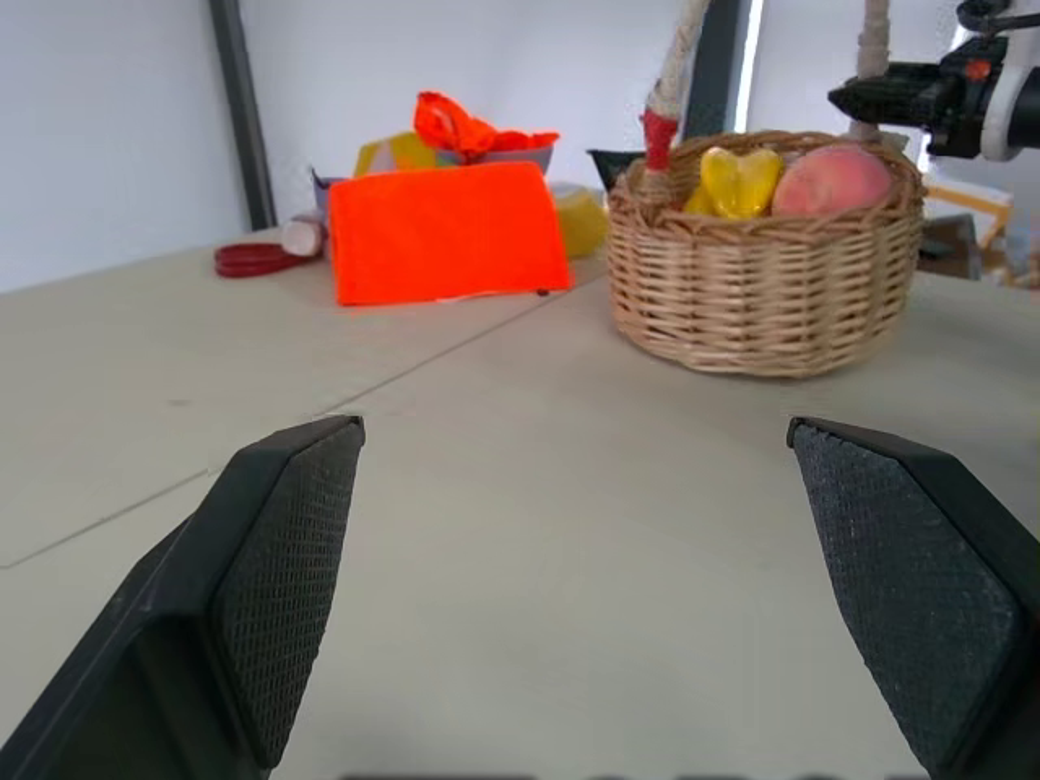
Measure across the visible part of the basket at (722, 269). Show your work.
Real size: about 18.6 cm
Edges: (609, 278), (917, 254)
Size in pixels = sqrt((917 - 609)^2 + (278 - 254)^2) = 309 px
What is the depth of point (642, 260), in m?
0.389
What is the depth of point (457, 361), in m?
0.419
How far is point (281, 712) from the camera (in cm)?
7.1
